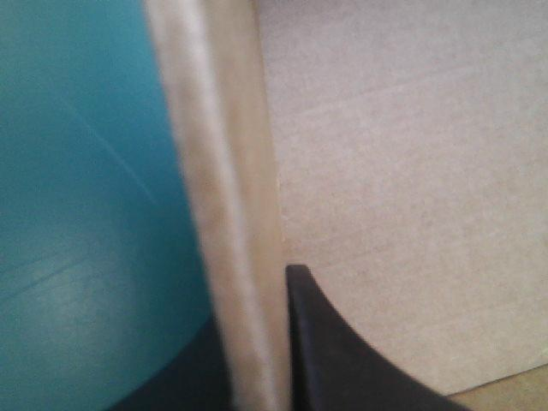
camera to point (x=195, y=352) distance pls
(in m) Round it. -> 0.08 m
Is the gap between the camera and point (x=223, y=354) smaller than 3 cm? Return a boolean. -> false
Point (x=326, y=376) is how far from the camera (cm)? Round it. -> 7 cm
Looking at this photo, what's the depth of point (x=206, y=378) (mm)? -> 67 mm
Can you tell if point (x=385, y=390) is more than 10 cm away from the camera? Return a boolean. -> false
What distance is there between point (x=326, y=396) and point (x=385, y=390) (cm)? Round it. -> 1 cm
